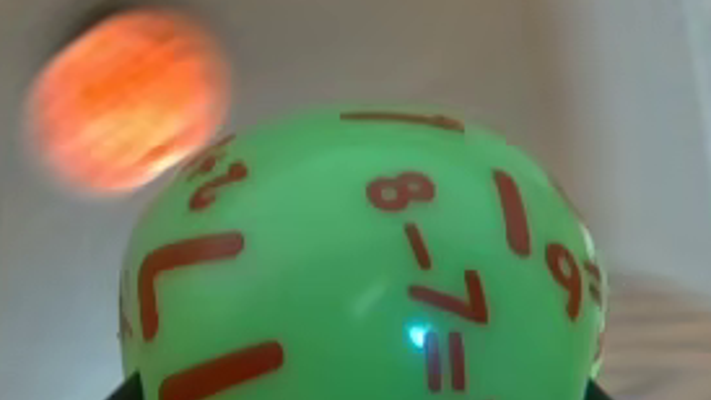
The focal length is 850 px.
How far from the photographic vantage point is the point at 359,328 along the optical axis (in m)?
0.07

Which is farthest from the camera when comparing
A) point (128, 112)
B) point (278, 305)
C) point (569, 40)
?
point (569, 40)

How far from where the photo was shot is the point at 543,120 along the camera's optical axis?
0.33 m

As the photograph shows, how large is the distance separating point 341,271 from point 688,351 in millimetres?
320

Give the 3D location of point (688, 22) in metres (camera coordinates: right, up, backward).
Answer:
(0.096, 0.051, -0.240)

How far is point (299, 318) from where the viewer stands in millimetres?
75

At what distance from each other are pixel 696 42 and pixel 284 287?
20.1cm

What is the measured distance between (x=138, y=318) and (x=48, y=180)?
0.23 m

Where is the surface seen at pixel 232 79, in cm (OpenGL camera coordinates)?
(-4.5, 4.4, -30.5)

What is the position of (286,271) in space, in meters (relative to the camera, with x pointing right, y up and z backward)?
(-0.006, -0.006, -0.077)

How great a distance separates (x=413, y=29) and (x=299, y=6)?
1.75 inches

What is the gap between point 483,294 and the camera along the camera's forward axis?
7.9cm

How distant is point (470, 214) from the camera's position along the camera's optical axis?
0.08 metres

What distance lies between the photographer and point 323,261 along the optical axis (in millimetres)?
77

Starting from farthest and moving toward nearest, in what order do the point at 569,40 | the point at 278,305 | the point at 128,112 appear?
the point at 569,40 > the point at 128,112 > the point at 278,305

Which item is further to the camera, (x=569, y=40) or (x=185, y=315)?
(x=569, y=40)

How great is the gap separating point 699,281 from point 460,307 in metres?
0.22

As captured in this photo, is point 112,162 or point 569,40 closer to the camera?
point 112,162

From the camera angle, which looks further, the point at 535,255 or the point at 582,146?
the point at 582,146

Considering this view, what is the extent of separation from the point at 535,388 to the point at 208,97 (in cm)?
23.4

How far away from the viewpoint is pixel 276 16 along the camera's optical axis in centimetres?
30.5

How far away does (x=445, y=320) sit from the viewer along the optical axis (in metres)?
0.08

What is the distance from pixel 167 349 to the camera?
80 millimetres
